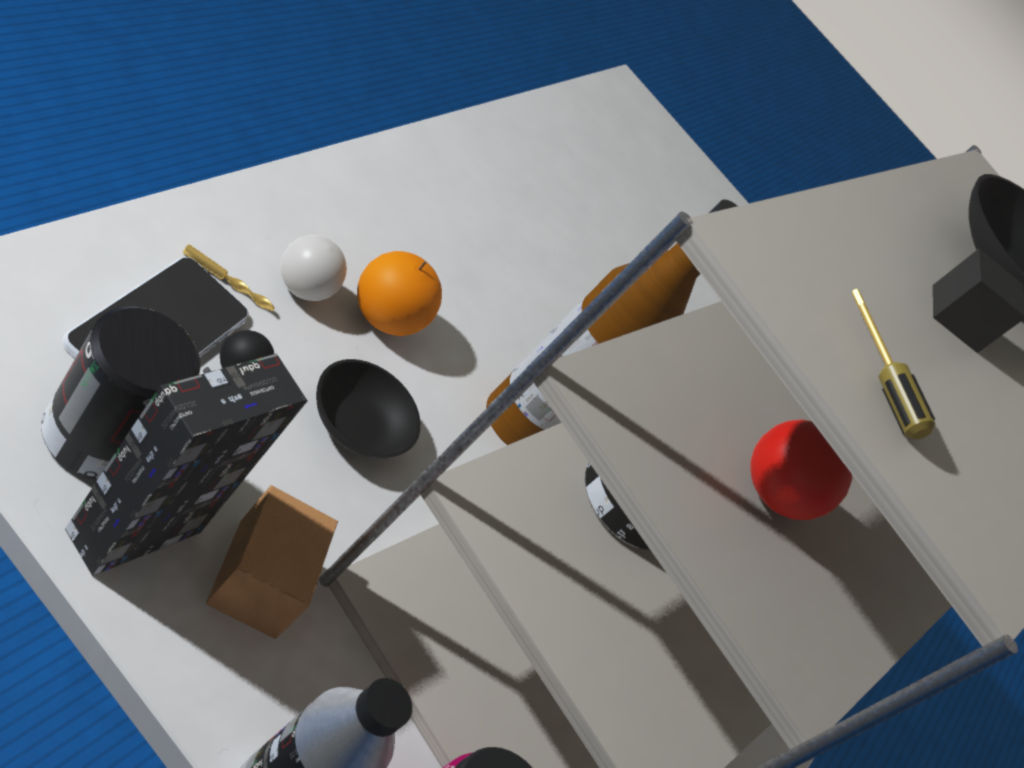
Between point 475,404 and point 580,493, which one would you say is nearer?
point 580,493

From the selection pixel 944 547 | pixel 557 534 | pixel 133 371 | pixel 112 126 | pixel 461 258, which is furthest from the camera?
pixel 112 126

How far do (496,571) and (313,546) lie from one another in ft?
0.452

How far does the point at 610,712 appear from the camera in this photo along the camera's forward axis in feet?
2.602

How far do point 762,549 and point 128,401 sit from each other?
16.18 inches

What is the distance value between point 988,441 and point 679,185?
933 mm

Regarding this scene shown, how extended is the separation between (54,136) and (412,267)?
4.892ft

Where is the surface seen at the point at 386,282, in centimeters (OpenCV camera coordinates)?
(-10.8, -8.8, 105.7)

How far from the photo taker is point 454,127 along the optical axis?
1364mm

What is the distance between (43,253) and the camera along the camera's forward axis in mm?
939

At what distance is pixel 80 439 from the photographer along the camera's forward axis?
817 millimetres

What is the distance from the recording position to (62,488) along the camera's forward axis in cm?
83.3

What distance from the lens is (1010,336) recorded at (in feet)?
2.646

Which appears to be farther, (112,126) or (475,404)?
(112,126)

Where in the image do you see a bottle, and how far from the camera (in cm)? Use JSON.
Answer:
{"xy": [340, 730], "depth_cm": 70.2}

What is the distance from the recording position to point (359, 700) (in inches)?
27.48

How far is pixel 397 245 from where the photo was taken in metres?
1.188

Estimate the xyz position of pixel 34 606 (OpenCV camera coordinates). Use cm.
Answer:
(-68.3, 31.8, 175.0)
